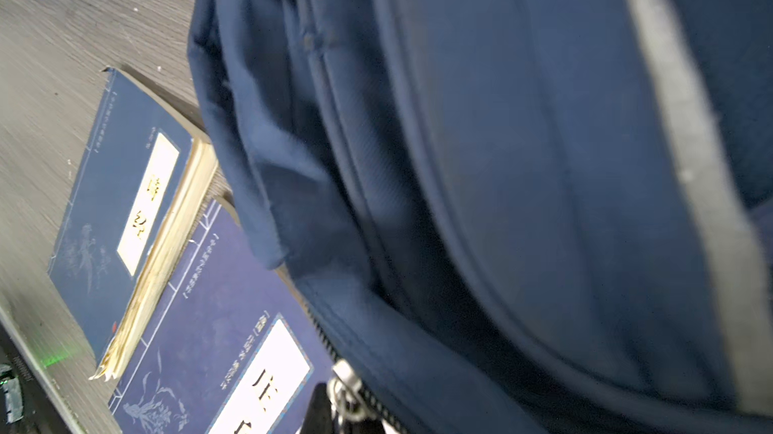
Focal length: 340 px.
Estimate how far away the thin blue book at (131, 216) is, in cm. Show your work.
True size ≈ 18.6 cm
Endpoints: (92, 349), (166, 103)
Size in the image = √((166 − 92)² + (349 − 103)²) = 257 px
Distance = focal length × true size ÷ size in the image = 340 × 18.6 ÷ 257 = 24.6 cm
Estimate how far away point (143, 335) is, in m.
0.24
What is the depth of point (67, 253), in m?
0.29
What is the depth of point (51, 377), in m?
0.32
